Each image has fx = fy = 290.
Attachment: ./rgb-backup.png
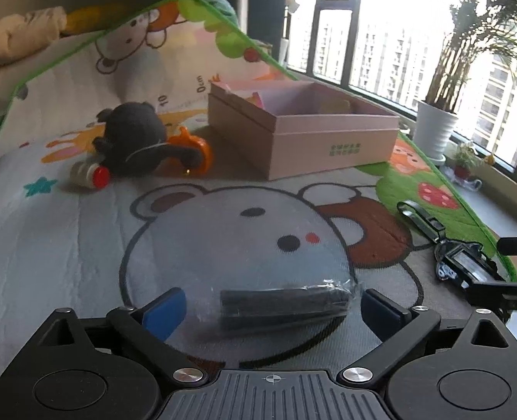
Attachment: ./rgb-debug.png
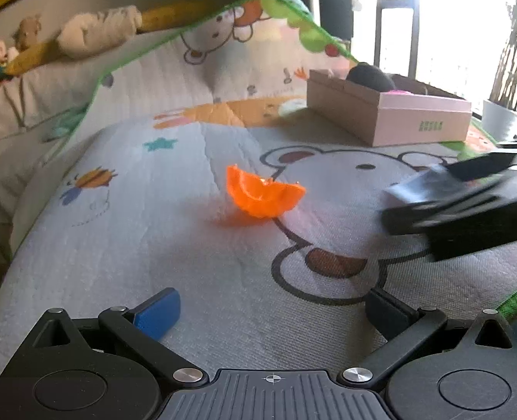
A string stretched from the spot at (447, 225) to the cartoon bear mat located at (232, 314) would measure 11.6 centimetres.
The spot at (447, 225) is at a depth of 10.1 centimetres.
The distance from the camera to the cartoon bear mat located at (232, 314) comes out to 14.9 centimetres.
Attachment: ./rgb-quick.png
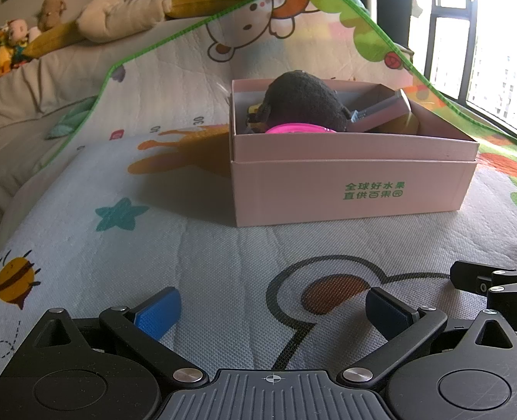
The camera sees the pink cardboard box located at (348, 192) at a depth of 19.4 centimetres.
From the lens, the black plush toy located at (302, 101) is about 24.2 centimetres away.
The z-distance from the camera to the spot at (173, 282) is 16.5 centimetres.
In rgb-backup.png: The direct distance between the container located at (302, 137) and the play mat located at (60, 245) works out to 24.9 centimetres.
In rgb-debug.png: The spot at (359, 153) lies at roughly 31.5 centimetres from the camera.
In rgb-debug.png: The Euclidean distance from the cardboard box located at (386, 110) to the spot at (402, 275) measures 21.9 centimetres.
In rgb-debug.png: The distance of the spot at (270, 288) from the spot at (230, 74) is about 71.1 centimetres.
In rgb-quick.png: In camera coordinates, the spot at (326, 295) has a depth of 15.6 centimetres.
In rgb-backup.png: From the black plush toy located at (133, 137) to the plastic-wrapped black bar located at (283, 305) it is 21.5 centimetres.
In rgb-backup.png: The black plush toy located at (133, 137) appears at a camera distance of 26.1 centimetres.
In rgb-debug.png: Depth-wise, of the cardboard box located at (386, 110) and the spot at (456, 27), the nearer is the cardboard box located at (386, 110).
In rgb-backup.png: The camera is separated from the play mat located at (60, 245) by 19.6 centimetres.
